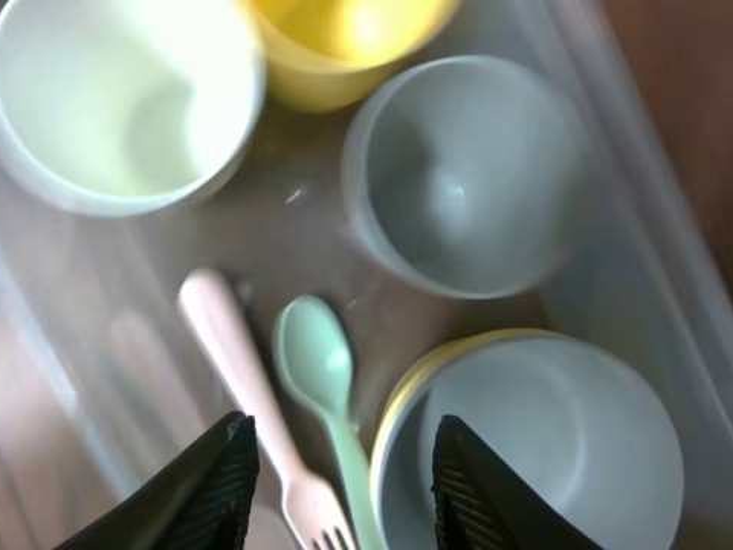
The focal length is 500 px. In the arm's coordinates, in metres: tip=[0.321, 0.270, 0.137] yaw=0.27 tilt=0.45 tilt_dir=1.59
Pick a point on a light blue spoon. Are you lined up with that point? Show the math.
Light blue spoon: at (315, 365)
Going straight down, the gripper lands at: (303, 347)
Offset right in the picture ≈ 0.006 m
Offset up in the picture ≈ -0.009 m
Picture right, in the arm's axes = (cos(yaw), sin(yaw)) = (cos(0.27), sin(0.27)) = (0.964, 0.267)
Picture up, in the arm's axes = (-sin(yaw), cos(yaw)) = (-0.267, 0.964)
Move = offset right × picture right + offset up × picture up = 0.006 × (0.964, 0.267) + (-0.009) × (-0.267, 0.964) = (0.008, -0.007) m
Target = tip + move = (0.321, 0.270) + (0.008, -0.007) = (0.329, 0.263) m
Length of the move = √(0.008² + (-0.007)²) = 0.011 m
Lined up (within 0.02 m)? 0.011 < 0.02, so yes
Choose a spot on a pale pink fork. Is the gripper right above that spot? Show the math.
Pale pink fork: at (209, 307)
Going straight down, the gripper lands at: (303, 347)
Offset right in the picture ≈ -0.045 m
Offset up in the picture ≈ 0.019 m
Picture right, in the arm's axes = (cos(yaw), sin(yaw)) = (cos(0.27), sin(0.27)) = (0.964, 0.267)
Picture up, in the arm's axes = (-sin(yaw), cos(yaw)) = (-0.267, 0.964)
Move = offset right × picture right + offset up × picture up = -0.045 × (0.964, 0.267) + 0.019 × (-0.267, 0.964) = (-0.048, 0.006) m
Target = tip + move = (0.321, 0.270) + (-0.048, 0.006) = (0.273, 0.276) m
Length of the move = √((-0.048)² + 0.006²) = 0.048 m
Lined up (within 0.02 m)? 0.048 ≥ 0.02, so no
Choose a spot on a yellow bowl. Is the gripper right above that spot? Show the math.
Yellow bowl: at (324, 83)
Going straight down, the gripper lands at: (303, 347)
Offset right in the picture ≈ 0.002 m
Offset up in the picture ≈ 0.097 m
Picture right, in the arm's axes = (cos(yaw), sin(yaw)) = (cos(0.27), sin(0.27)) = (0.964, 0.267)
Picture up, in the arm's axes = (-sin(yaw), cos(yaw)) = (-0.267, 0.964)
Move = offset right × picture right + offset up × picture up = 0.002 × (0.964, 0.267) + 0.097 × (-0.267, 0.964) = (-0.024, 0.094) m
Target = tip + move = (0.321, 0.270) + (-0.024, 0.094) = (0.297, 0.364) m
Length of the move = √((-0.024)² + 0.094²) = 0.097 m
Lined up (within 0.02 m)? 0.097 ≥ 0.02, so no
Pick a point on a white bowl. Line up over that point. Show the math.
White bowl: at (121, 86)
Going straight down, the gripper lands at: (303, 347)
Offset right in the picture ≈ -0.061 m
Offset up in the picture ≈ 0.092 m
Picture right, in the arm's axes = (cos(yaw), sin(yaw)) = (cos(0.27), sin(0.27)) = (0.964, 0.267)
Picture up, in the arm's axes = (-sin(yaw), cos(yaw)) = (-0.267, 0.964)
Move = offset right × picture right + offset up × picture up = -0.061 × (0.964, 0.267) + 0.092 × (-0.267, 0.964) = (-0.083, 0.072) m
Target = tip + move = (0.321, 0.270) + (-0.083, 0.072) = (0.238, 0.342) m
Length of the move = √((-0.083)² + 0.072²) = 0.110 m
Lined up already (within 0.02 m)? 0.110 ≥ 0.02, so no
